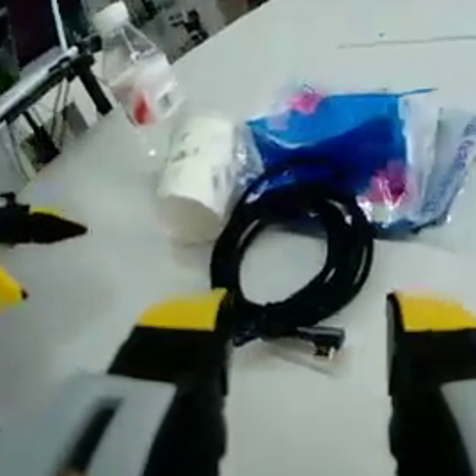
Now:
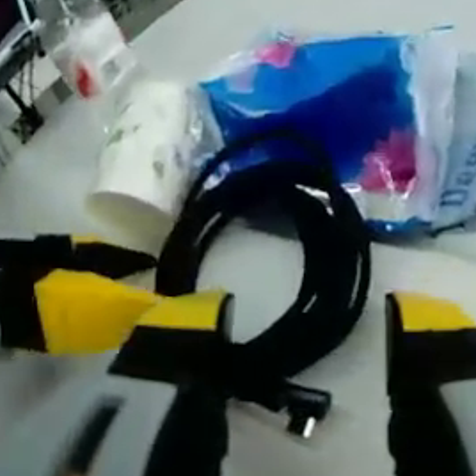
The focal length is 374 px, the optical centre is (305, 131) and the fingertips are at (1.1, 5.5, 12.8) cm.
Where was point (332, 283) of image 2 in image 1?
[345, 264]
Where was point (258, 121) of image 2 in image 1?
[292, 151]
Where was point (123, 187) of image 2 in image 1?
[193, 195]
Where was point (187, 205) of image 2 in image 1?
[234, 213]
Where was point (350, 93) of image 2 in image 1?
[363, 134]
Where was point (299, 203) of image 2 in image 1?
[327, 212]
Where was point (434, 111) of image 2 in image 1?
[420, 148]
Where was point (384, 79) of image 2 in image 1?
[386, 125]
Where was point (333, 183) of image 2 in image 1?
[350, 198]
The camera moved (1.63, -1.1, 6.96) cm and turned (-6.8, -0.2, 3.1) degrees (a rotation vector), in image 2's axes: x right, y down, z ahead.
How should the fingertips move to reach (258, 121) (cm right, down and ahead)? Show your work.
Same point in image 1: (292, 151)
Lens distortion: small
Corrected for the turn = (292, 151) rotated by (6.8, 0.2, -3.1) degrees = (293, 107)
Parallax in x = 293 - 258 = 35 px
Pixels from centre = 293 - 305 = -12 px
Depth = (focal length × move right - pixels from centre × move ahead) / parallax = (374 × 1.63 - (-12) × 6.96) / 35 = (609.62 - (-83.52)) / 35 = 693.14 / 35 = 19.8 cm
Right of the camera = (x - centre x) × depth / focal length = (258 - 305) × 19.8 / 374 = -2.5 cm
Down from the camera = (y - centre y) × depth / focal length = (121 - 131) × 19.8 / 374 = -0.5 cm
Offset = (right, down, depth) - fingertips = (-2.5, -0.5, 19.8) - (1.1, 5.5, 12.8) = (-3.6, -6.0, 7.0) cm
If I closed now, would that point be between the fingertips? no
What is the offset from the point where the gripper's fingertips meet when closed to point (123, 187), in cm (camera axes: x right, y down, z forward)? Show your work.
Same point in image 1: (193, 195)
Lens distortion: too large to triangulate
Depth ≈ 16.8 cm
Right of the camera ≈ -9.0 cm
Down from the camera ≈ 2.8 cm
Offset = (right, down, depth) - fingertips = (-9.0, 2.8, 16.8) - (1.1, 5.5, 12.8) = (-10.1, -2.7, 4.0) cm
If I closed now, would that point be between the fingertips? no
